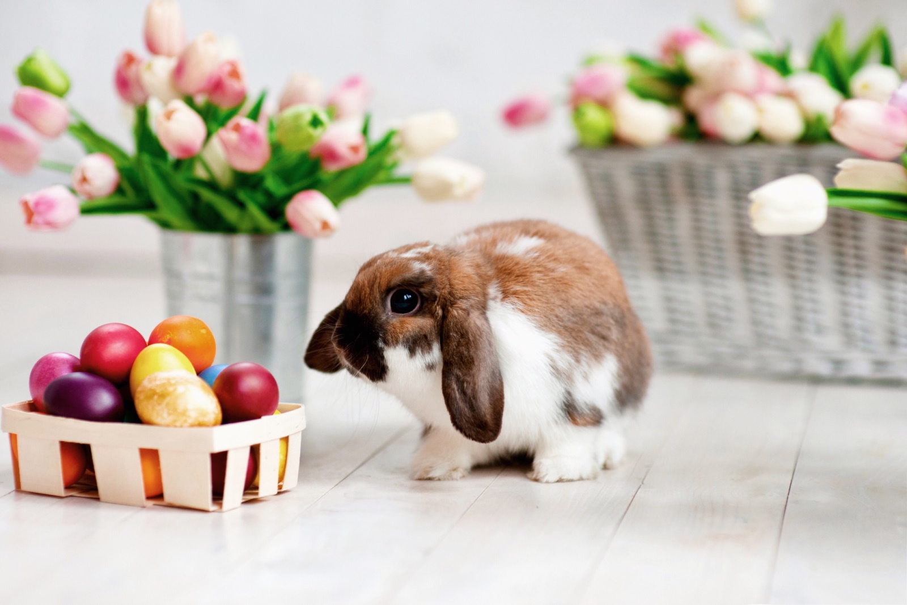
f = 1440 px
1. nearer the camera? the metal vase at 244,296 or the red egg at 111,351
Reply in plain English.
The red egg is closer to the camera.
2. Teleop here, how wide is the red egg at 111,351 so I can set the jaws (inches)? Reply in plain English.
Probably around 1.6in.
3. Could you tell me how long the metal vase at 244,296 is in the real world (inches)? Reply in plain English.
My estimate is 7.0in.
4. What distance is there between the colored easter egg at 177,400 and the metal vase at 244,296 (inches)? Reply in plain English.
I get 11.3in.
